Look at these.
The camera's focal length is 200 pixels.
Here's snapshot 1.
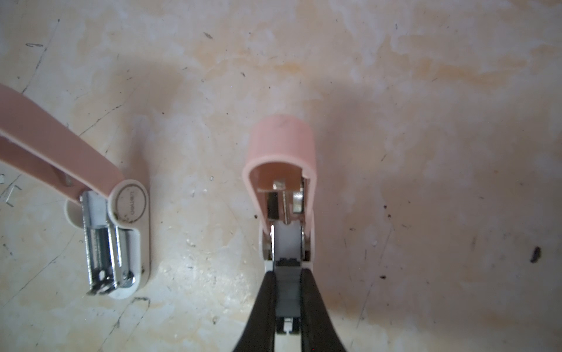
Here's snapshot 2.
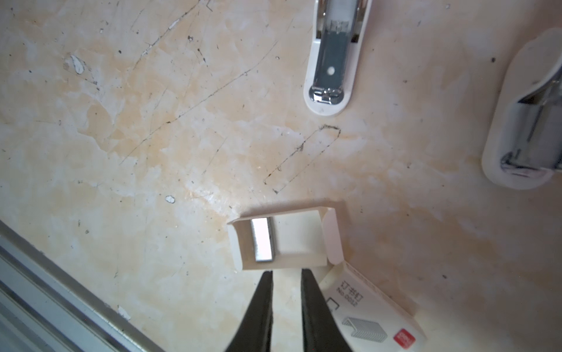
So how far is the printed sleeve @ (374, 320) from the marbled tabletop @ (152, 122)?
18.8 cm
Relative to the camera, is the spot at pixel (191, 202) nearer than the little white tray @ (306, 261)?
no
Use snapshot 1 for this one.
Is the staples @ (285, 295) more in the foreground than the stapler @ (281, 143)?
no
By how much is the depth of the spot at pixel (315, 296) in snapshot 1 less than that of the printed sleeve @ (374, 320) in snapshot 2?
3.4 cm
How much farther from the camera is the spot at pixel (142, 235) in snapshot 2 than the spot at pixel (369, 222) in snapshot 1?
3.7 cm
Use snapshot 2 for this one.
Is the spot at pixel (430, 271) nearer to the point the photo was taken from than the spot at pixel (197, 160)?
yes
